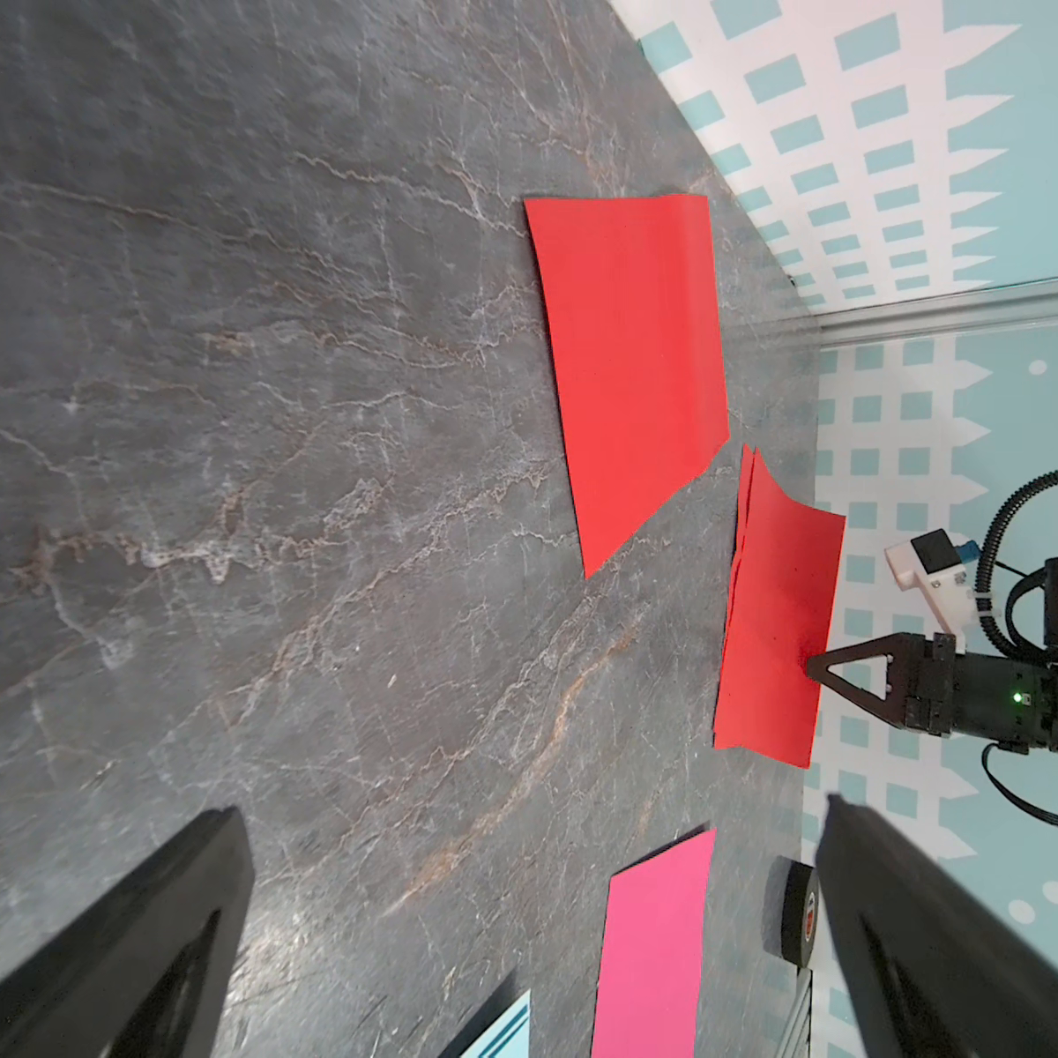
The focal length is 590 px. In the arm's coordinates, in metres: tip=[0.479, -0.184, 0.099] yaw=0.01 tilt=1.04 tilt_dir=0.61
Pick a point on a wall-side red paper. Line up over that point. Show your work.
Wall-side red paper: at (624, 255)
Going straight down, the gripper lands at: (250, 745)
Gap right in the picture ~ 0.180 m
Gap up in the picture ~ 0.174 m
Picture right, in the arm's axes = (cos(yaw), sin(yaw)) = (cos(0.01), sin(0.01)) = (1.000, 0.010)
Picture up, in the arm's axes = (-sin(yaw), cos(yaw)) = (-0.010, 1.000)
Move = gap right * picture right + gap up * picture up = 0.180 * (1.000, 0.010) + 0.174 * (-0.010, 1.000) = (0.178, 0.176) m
Goal = tip + move = (0.479, -0.184) + (0.178, 0.176) = (0.657, -0.008) m
Distance to move = sqrt(0.178**2 + 0.176**2) = 0.250 m
Already lined up (within 0.02 m)? 0.250 >= 0.02, so no
